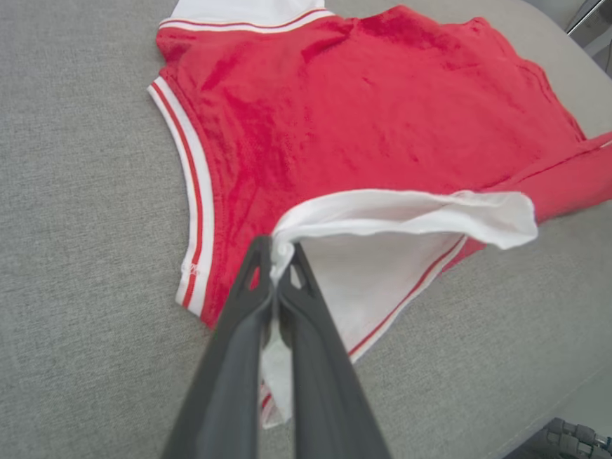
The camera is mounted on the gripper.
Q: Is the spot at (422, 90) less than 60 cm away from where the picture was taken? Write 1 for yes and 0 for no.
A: 1
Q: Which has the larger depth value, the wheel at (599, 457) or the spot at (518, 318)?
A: the wheel at (599, 457)
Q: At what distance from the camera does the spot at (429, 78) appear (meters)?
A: approximately 0.340 m
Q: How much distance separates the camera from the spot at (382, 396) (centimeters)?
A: approximately 21.2 cm
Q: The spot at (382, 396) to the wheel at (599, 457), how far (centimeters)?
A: approximately 49.0 cm
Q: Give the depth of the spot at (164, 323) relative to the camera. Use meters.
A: approximately 0.178 m
